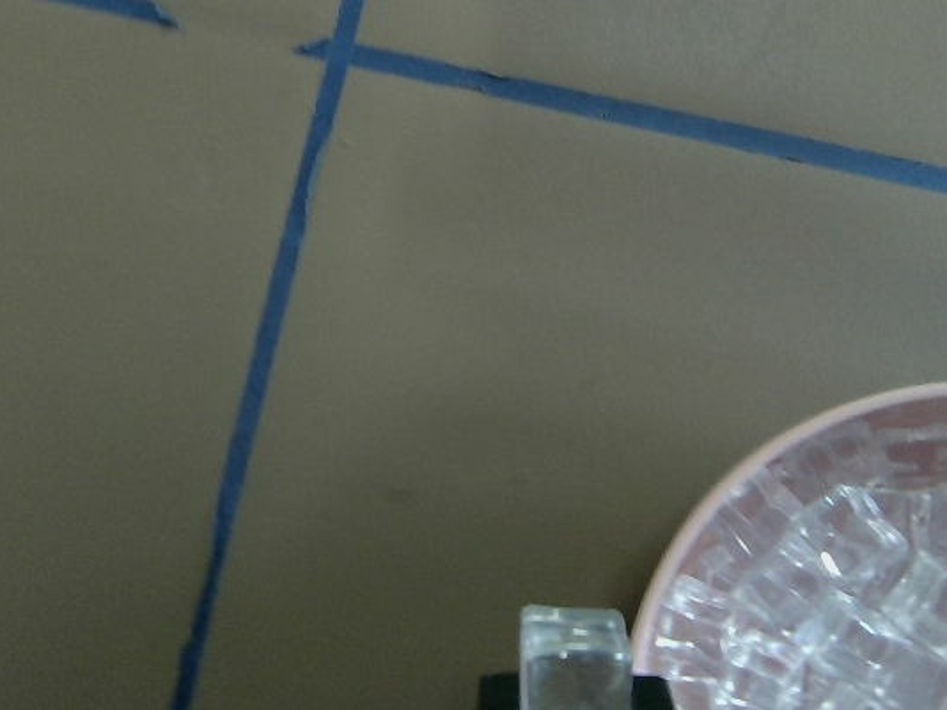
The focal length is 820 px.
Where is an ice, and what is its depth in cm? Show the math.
Pixel: (575, 648)
Opposite edges: (522, 657), (630, 657)
Size in pixels = 630 - 522 = 108 px
True size ≈ 2.0 cm
Depth = focal length * true size / size in pixels = 820 * 2.0 / 108 = 15.2 cm
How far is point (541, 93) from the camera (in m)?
0.34
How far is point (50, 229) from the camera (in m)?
0.36
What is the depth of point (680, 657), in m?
0.28
